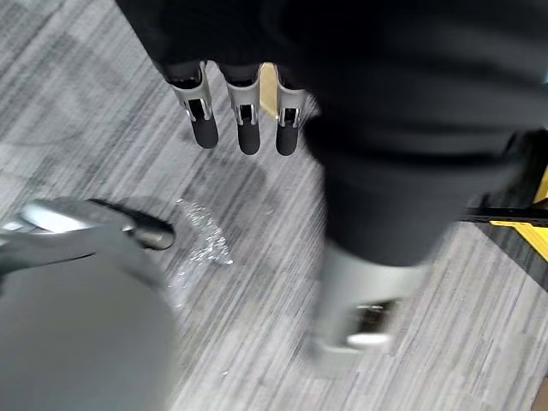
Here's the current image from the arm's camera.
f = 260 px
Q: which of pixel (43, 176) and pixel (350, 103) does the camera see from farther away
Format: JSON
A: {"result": "pixel (43, 176)"}
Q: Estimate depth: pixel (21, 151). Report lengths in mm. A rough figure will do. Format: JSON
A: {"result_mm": 510}
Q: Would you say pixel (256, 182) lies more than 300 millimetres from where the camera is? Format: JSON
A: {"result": true}
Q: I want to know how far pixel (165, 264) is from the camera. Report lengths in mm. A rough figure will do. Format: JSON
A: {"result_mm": 572}
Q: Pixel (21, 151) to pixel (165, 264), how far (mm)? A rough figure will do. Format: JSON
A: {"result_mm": 355}
